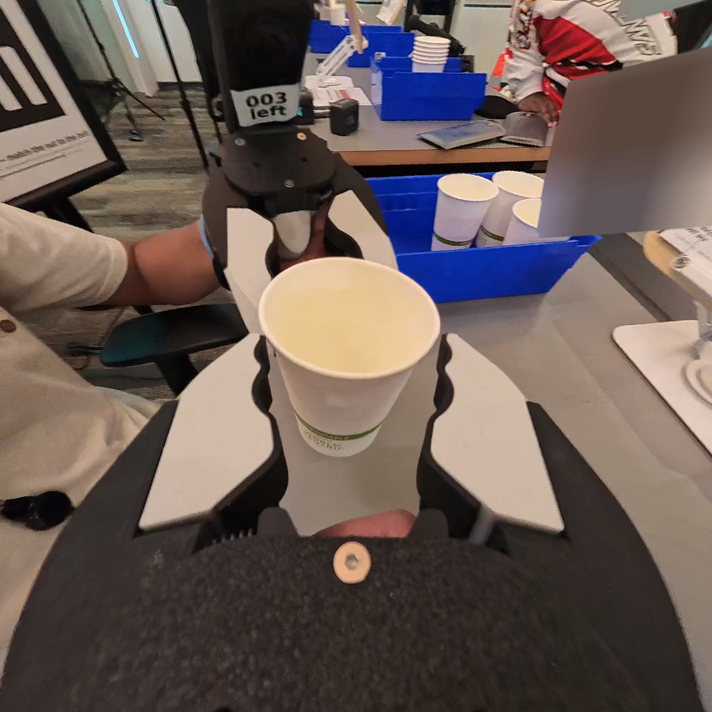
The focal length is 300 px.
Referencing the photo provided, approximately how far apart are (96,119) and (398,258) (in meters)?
0.578

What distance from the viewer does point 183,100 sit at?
1.536 metres

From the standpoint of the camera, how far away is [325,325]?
0.620 feet

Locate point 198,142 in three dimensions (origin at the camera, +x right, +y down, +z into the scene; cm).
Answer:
(-88.9, -120.7, 169.0)

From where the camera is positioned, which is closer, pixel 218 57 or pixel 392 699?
pixel 392 699

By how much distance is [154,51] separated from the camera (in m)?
3.629

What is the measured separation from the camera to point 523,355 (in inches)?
15.88

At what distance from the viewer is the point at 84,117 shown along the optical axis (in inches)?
19.16

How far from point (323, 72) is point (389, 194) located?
34.97 inches

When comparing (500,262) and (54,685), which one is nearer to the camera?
(54,685)

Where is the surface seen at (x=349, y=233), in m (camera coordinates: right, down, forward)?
(-0.004, -0.078, 0.190)

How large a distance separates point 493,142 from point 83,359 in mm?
1713

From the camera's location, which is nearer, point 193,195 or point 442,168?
point 442,168

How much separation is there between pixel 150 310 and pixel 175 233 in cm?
36.4

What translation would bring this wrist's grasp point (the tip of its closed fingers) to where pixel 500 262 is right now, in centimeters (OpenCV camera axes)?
(19.4, -11.5, 25.7)

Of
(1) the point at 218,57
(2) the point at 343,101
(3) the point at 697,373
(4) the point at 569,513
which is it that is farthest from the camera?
(2) the point at 343,101

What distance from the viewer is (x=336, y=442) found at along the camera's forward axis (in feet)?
0.610

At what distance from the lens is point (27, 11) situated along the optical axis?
0.403 meters

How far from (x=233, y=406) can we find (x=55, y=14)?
5020 mm

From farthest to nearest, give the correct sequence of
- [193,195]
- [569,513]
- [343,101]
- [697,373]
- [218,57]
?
1. [193,195]
2. [343,101]
3. [697,373]
4. [218,57]
5. [569,513]

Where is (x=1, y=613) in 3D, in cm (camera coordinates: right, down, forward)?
(-27.4, 19.9, 23.1)

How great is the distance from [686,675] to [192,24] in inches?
104.46

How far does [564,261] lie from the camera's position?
0.421 m

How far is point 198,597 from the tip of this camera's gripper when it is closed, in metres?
0.111

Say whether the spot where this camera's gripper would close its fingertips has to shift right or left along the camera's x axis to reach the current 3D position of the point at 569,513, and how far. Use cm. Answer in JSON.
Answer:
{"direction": "right", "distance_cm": 4.4}

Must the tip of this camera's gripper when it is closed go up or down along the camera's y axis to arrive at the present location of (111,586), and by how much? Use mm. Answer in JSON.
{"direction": "down", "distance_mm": 48}

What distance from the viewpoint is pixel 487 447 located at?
2.92 inches
